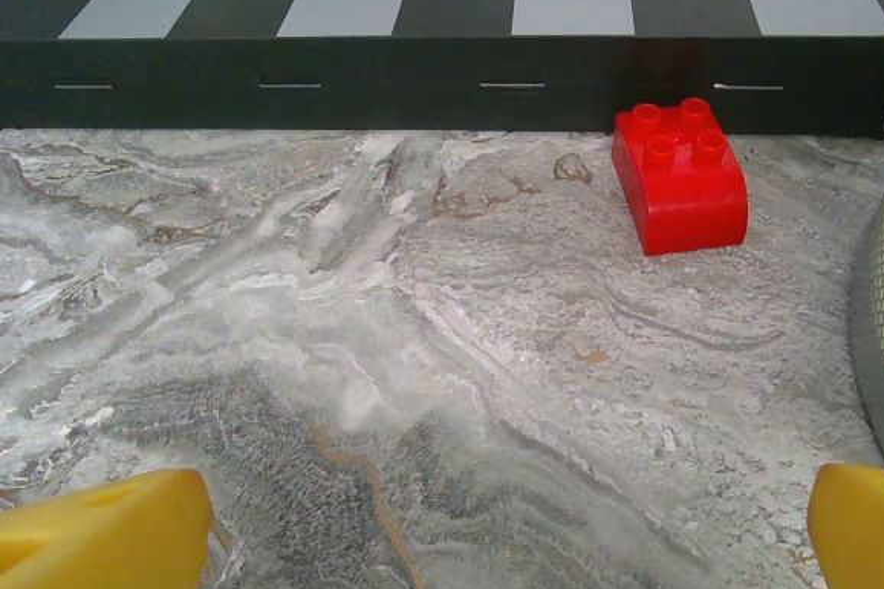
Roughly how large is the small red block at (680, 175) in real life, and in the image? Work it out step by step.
Physical size ≈ 4.9 cm
Endpoints: (657, 106), (705, 247)
Apparent size = √((705 - 657)² + (247 - 106)²) = 149 px
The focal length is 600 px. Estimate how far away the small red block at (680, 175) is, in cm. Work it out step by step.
Distance = focal length × physical size / apparent size = 600 × 4.9 / 149 = 19.7 cm
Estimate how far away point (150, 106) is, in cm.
22.8
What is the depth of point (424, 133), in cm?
22.9
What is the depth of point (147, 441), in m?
0.161
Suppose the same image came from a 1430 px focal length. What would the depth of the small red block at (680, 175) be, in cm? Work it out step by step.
Distance = focal length × physical size / apparent size = 1430 × 4.9 / 149 = 47.0 cm
